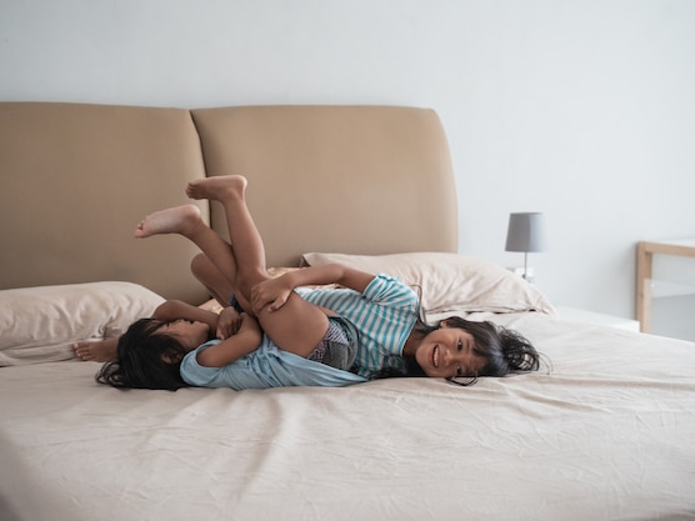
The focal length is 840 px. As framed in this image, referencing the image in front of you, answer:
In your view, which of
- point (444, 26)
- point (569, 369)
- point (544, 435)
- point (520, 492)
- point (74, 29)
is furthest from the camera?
point (444, 26)

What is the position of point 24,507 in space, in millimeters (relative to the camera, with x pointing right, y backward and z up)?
(-491, -1276, -376)

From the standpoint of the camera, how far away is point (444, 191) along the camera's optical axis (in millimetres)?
3288

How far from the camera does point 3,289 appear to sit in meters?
2.58

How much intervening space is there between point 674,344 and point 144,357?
1.40 m

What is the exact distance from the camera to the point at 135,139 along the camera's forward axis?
278 centimetres

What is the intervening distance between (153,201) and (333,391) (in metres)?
1.22

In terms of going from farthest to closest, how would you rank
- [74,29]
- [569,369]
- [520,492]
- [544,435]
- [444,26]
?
[444,26], [74,29], [569,369], [544,435], [520,492]

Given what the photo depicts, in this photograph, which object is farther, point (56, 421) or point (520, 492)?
point (56, 421)

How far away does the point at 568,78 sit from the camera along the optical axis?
3.74 meters

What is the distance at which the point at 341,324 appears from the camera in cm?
202

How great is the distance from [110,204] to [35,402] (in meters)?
1.06

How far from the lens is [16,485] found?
1.34m

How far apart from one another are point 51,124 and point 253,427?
1549mm

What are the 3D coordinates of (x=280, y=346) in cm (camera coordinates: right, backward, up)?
(-15, -191, -20)

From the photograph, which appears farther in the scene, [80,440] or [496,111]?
[496,111]

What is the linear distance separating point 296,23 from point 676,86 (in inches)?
78.0

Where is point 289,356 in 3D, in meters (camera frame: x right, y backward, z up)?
(-0.13, -1.88, -0.22)

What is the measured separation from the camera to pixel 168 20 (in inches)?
116

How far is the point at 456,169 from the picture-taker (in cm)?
353

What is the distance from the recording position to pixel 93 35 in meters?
2.84

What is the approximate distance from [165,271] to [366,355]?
1.02 m

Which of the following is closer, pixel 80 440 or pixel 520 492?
pixel 520 492
